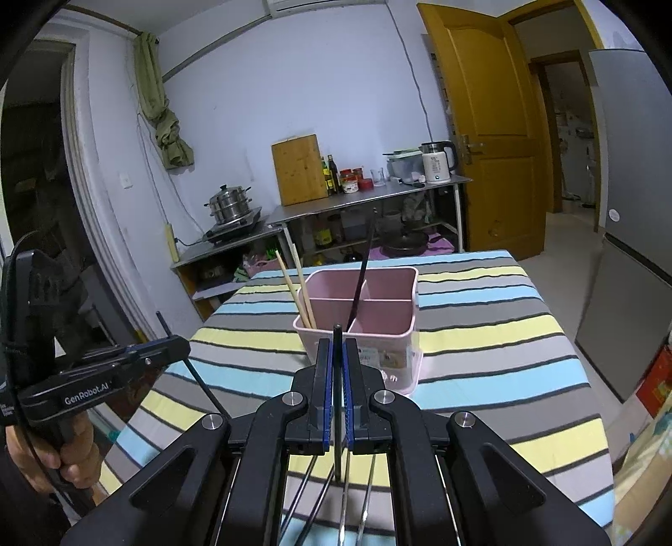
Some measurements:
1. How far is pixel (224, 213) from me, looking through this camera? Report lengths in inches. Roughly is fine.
55 inches
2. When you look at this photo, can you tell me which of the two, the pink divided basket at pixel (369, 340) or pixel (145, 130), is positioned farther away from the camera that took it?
pixel (145, 130)
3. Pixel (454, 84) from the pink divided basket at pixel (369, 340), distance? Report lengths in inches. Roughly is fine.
65 inches
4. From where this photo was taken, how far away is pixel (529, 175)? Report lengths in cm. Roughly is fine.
135 centimetres
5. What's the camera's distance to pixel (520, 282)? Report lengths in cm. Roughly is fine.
42 centimetres
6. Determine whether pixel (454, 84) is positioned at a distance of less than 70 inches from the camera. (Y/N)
Y
